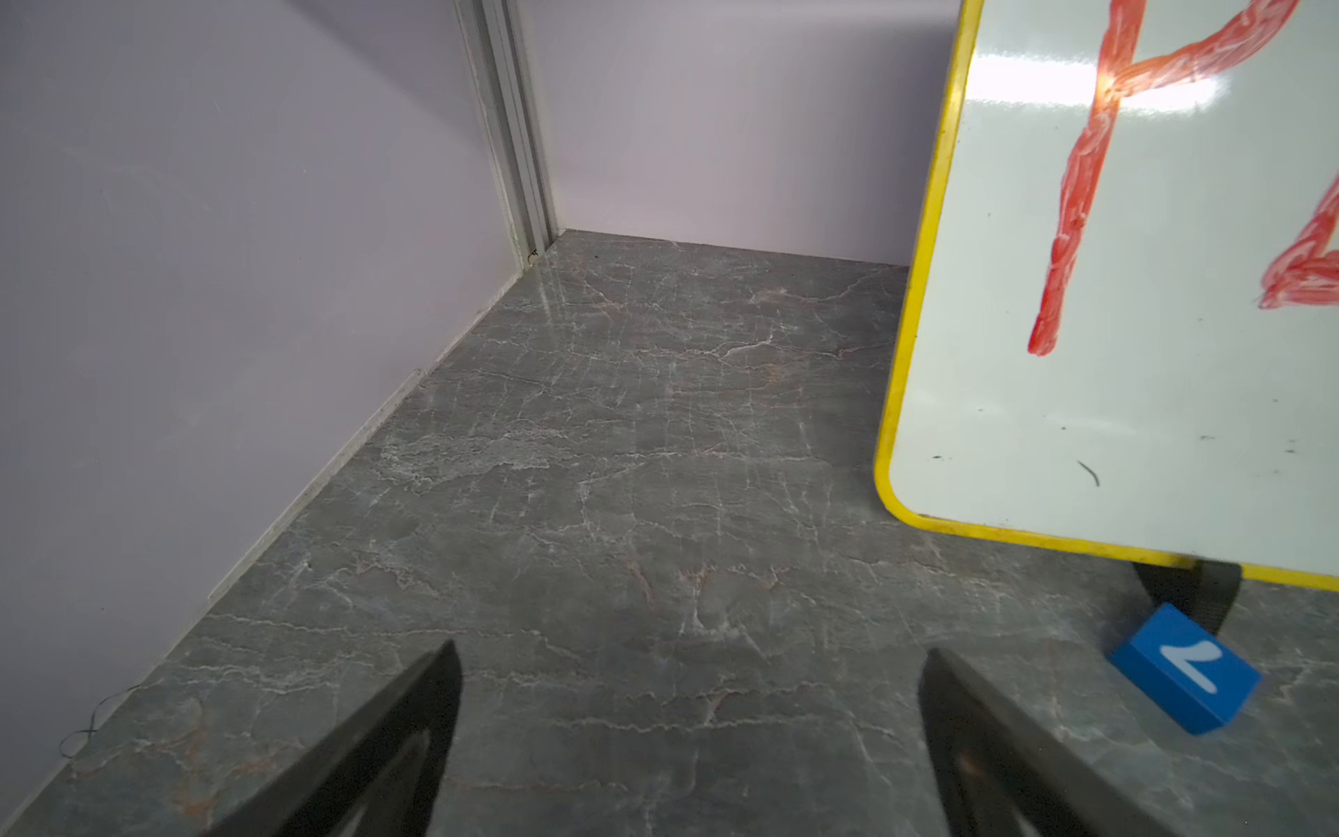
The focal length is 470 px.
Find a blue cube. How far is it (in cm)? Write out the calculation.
Pixel: (1174, 660)
Edges: (1157, 703), (1214, 638)
Apparent span = √((1214 − 1157)² + (703 − 638)²) = 86 px
Physical span ≈ 2.8 cm
Distance from the camera = focal length × physical span ÷ apparent span = 470 × 2.8 ÷ 86 = 15.3 cm
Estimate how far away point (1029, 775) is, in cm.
6.5
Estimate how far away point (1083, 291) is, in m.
0.16
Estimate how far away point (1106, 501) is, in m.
0.18
